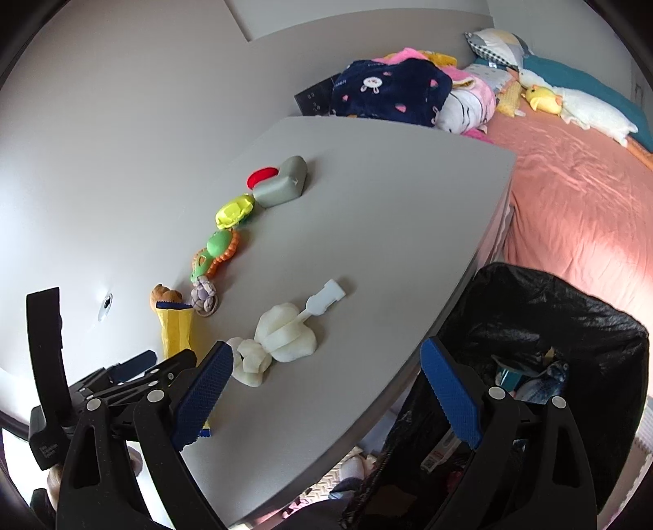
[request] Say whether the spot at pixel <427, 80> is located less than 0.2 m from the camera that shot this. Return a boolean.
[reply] false
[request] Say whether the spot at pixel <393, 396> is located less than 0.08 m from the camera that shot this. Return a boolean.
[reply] false
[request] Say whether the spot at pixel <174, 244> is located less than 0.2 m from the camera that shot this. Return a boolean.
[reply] false
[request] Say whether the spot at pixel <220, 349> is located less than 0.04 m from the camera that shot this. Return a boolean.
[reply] false
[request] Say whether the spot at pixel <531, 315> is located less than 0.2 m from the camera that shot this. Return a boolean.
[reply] false
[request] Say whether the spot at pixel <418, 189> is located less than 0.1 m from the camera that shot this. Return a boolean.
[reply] false
